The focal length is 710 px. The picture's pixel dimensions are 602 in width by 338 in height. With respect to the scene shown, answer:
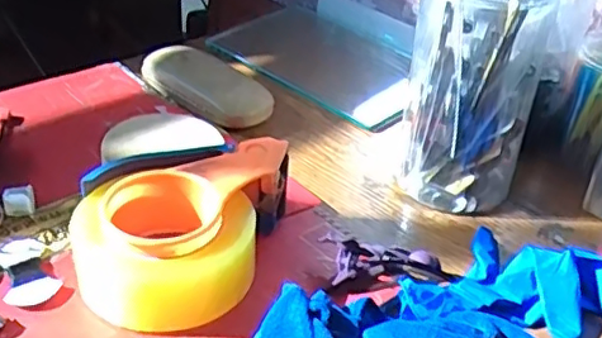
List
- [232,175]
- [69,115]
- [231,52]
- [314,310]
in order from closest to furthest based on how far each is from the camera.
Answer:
[314,310] < [232,175] < [69,115] < [231,52]

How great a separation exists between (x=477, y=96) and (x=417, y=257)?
14.2 centimetres

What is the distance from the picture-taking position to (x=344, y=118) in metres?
0.72

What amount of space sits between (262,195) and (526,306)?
0.20m

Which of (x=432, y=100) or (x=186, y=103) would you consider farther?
(x=186, y=103)

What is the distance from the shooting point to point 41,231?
0.52 meters

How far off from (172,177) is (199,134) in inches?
4.27

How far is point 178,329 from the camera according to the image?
0.45 m

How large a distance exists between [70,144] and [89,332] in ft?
0.78

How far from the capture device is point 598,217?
0.60 metres

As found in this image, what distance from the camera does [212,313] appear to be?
460mm

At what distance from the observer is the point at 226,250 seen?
0.46 meters

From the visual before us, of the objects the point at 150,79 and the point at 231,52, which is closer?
the point at 150,79

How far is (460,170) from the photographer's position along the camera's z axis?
58.6 cm

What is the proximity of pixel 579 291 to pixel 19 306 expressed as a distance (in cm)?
37.8

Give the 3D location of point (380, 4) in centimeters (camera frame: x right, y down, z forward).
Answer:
(9.2, -19.2, 83.8)

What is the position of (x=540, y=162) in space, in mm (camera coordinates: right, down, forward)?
(224, -6, 684)

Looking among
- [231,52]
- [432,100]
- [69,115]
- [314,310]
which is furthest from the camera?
[231,52]

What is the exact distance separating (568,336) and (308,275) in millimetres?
178

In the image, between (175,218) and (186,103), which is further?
(186,103)

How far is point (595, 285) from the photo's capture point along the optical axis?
1.676ft

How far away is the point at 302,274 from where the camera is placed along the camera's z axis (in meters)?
0.50

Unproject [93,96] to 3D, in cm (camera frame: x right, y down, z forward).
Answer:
(-20.5, -7.1, 69.1)
